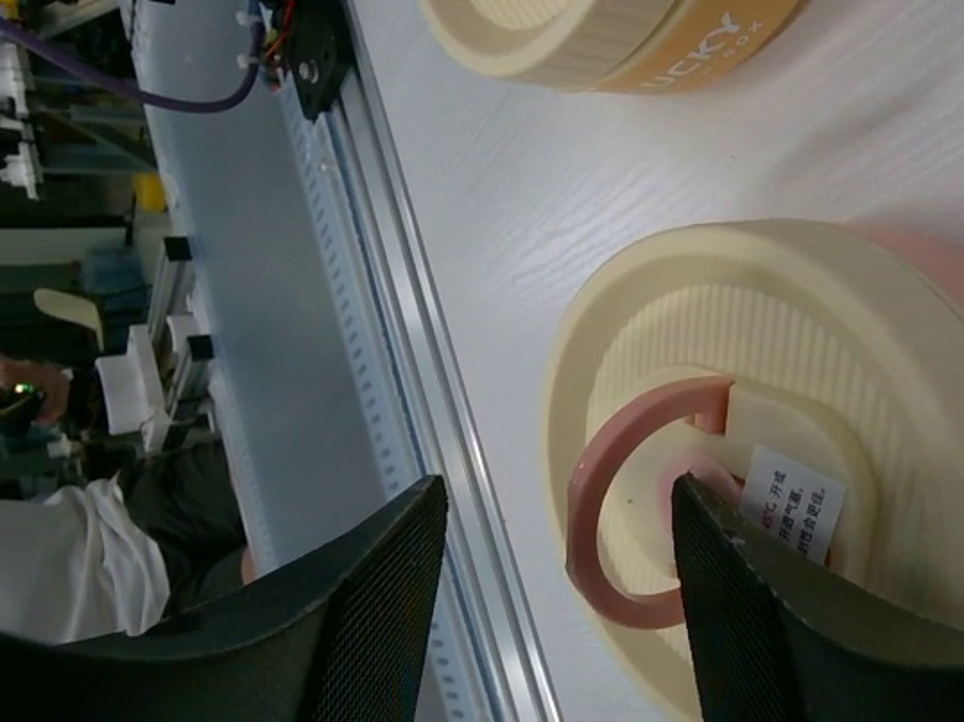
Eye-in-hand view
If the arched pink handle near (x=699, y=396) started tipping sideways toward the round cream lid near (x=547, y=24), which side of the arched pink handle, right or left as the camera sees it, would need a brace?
left
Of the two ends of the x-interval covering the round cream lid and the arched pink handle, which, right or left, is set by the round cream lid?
left
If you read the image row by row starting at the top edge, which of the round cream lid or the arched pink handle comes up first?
the round cream lid
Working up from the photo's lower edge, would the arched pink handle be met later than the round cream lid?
no
